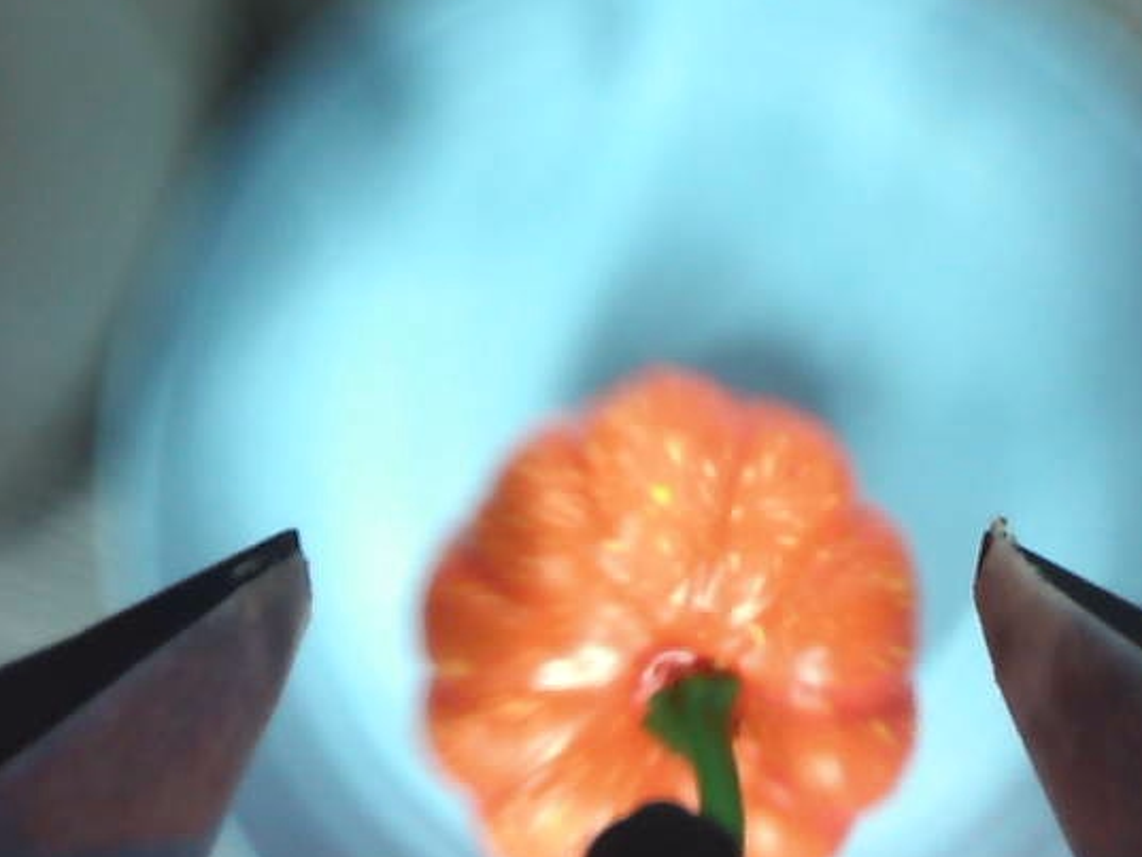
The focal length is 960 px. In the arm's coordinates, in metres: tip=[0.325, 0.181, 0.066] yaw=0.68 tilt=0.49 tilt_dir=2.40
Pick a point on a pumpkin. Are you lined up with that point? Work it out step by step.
Pumpkin: at (670, 622)
Spot straight below the gripper: (645, 556)
Offset right in the picture ≈ 0.003 m
Offset up in the picture ≈ -0.009 m
Picture right, in the arm's axes = (cos(yaw), sin(yaw)) = (cos(0.68), sin(0.68)) = (0.778, 0.629)
Picture up, in the arm's axes = (-sin(yaw), cos(yaw)) = (-0.629, 0.778)
Move = offset right · picture right + offset up · picture up = 0.003 · (0.778, 0.629) + (-0.009) · (-0.629, 0.778) = (0.008, -0.005) m
Goal = tip + move = (0.325, 0.181) + (0.008, -0.005) = (0.333, 0.176) m
Distance to move = √(0.008² + (-0.005)²) = 0.009 m
Lined up (within 0.02 m)? 0.009 < 0.02, so yes
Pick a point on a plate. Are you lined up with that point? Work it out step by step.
Plate: at (800, 245)
Spot straight below the gripper: (645, 556)
Offset right in the picture ≈ 0.027 m
Offset up in the picture ≈ 0.057 m
Picture right, in the arm's axes = (cos(yaw), sin(yaw)) = (cos(0.68), sin(0.68)) = (0.778, 0.629)
Picture up, in the arm's axes = (-sin(yaw), cos(yaw)) = (-0.629, 0.778)
Move = offset right · picture right + offset up · picture up = 0.027 · (0.778, 0.629) + 0.057 · (-0.629, 0.778) = (-0.015, 0.061) m
Goal = tip + move = (0.325, 0.181) + (-0.015, 0.061) = (0.310, 0.242) m
Distance to move = √((-0.015)² + 0.061²) = 0.063 m
Lined up (within 0.02 m)? 0.063 ≥ 0.02, so no
